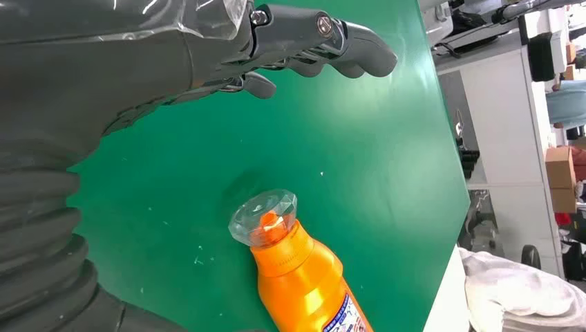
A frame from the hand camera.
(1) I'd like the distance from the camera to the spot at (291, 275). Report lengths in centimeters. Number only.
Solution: 23.8
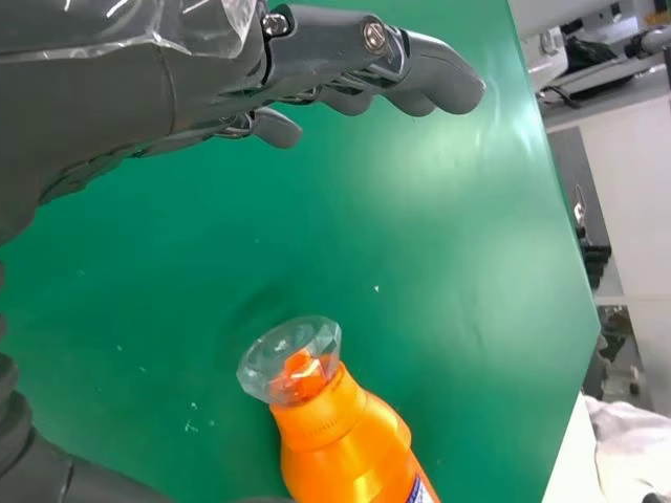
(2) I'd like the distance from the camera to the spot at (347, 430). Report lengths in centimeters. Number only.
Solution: 23.5
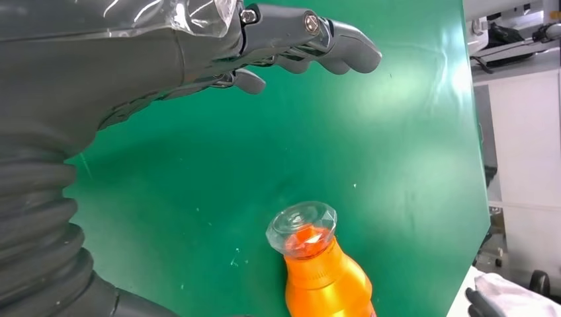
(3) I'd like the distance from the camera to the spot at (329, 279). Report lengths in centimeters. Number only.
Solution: 23.0
